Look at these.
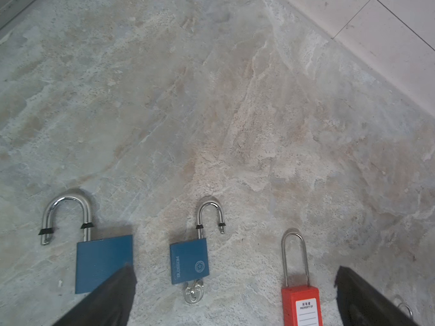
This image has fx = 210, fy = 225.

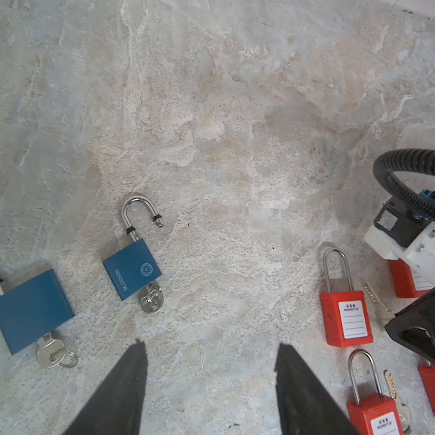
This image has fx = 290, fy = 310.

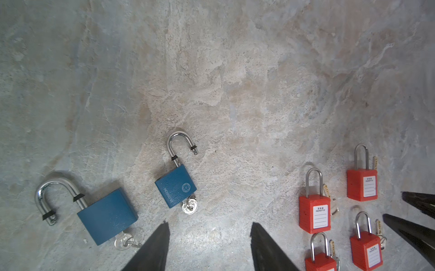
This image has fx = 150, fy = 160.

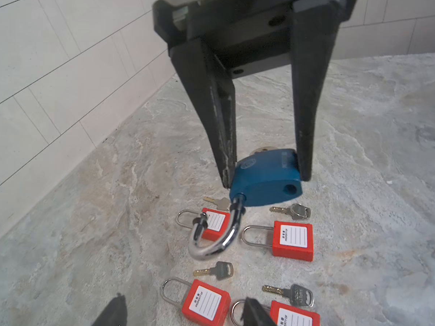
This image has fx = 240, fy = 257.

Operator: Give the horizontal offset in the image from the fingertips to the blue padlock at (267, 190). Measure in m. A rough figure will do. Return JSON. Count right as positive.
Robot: {"right_m": 0.05}
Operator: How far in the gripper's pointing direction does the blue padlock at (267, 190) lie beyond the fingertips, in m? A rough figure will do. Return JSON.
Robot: {"estimate_m": 0.05}
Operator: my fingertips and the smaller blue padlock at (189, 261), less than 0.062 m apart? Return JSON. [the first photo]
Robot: {"estimate": false}
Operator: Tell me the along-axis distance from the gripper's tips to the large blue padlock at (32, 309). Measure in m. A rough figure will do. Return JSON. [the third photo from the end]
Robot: {"estimate_m": 0.09}
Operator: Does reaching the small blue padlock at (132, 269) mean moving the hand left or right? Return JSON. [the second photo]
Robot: {"estimate": "left"}
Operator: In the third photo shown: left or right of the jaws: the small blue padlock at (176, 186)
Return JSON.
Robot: {"estimate": "left"}
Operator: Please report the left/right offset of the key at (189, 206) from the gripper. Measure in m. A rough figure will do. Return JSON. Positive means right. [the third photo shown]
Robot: {"right_m": -0.02}
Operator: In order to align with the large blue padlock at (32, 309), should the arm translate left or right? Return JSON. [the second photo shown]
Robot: {"estimate": "left"}
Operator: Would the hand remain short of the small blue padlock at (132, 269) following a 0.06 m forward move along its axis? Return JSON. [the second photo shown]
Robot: {"estimate": true}
